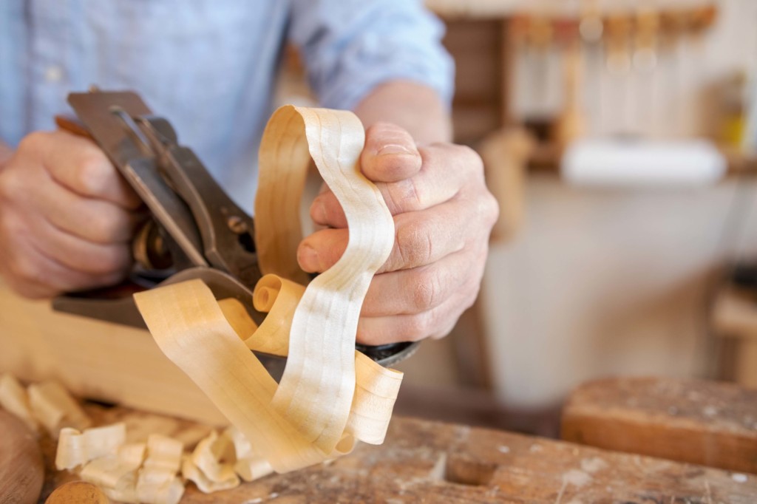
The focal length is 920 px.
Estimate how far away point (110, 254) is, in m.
0.496
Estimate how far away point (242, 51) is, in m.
0.658
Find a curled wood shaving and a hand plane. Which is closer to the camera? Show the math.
Curled wood shaving: at (316, 318), depth ≈ 39.1 cm
Hand plane: at (174, 217), depth ≈ 45.9 cm
Comparison: 39.1 < 45.9
Answer: curled wood shaving
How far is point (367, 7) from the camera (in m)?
0.621
